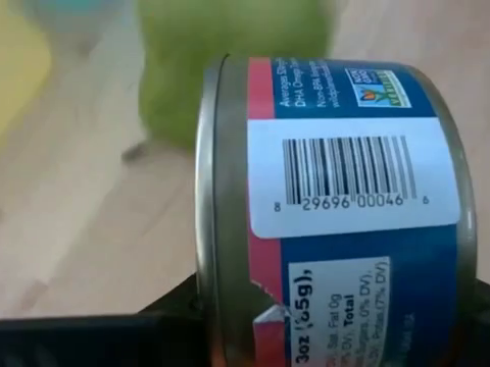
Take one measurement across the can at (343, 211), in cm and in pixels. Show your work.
Real size: about 5.1 cm
Edges: (196, 211), (474, 211)
Apparent size = 474 - 196 = 278 px
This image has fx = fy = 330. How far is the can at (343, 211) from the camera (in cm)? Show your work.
Distance from the camera = focal length * real size / apparent size = 330 * 5.1 / 278 = 6.1 cm
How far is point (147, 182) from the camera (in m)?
0.157
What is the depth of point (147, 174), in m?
0.157
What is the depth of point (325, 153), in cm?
6.1
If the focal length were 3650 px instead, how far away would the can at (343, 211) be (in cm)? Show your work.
Distance from the camera = focal length * real size / apparent size = 3650 * 5.1 / 278 = 67.0 cm
